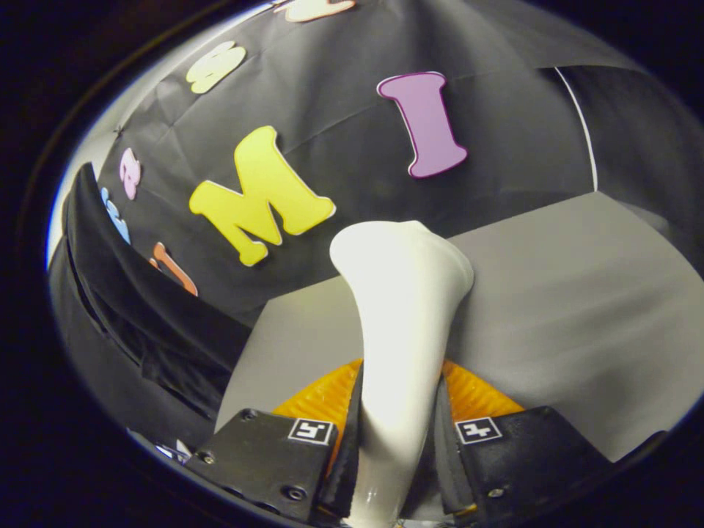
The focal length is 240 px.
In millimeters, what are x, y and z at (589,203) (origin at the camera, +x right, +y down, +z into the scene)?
(245, -79, 144)

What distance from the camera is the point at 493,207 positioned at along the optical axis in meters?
0.534

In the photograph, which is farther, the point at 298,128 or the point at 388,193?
the point at 388,193

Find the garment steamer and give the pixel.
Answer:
[402,323]

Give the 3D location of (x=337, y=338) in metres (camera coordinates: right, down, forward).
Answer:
(-0.016, 0.081, 0.217)

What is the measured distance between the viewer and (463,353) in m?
0.130

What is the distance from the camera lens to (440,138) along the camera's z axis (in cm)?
44.3

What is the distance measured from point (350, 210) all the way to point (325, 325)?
386 mm

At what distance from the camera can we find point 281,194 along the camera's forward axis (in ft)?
1.744

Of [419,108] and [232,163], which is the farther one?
[232,163]

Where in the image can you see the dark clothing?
[138,308]

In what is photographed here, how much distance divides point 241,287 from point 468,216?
76.0 centimetres

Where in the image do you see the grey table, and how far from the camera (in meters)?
(570, 308), 0.098 meters

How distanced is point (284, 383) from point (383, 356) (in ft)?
0.504

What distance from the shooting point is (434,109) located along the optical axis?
15.50 inches

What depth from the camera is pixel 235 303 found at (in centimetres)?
81.7

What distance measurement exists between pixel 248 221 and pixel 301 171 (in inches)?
8.41

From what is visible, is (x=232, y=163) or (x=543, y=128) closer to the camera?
(x=543, y=128)

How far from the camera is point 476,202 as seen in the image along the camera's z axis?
539 mm

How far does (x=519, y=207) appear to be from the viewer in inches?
19.85
